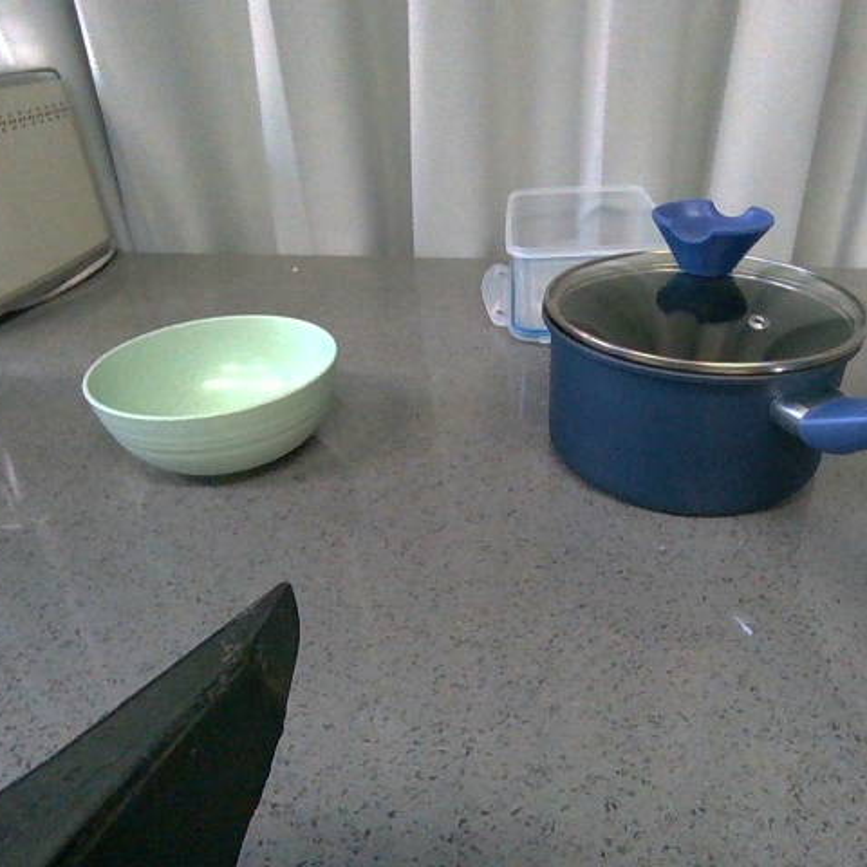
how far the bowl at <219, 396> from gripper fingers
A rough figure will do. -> About 0.42 m
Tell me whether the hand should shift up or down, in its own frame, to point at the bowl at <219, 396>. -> Down
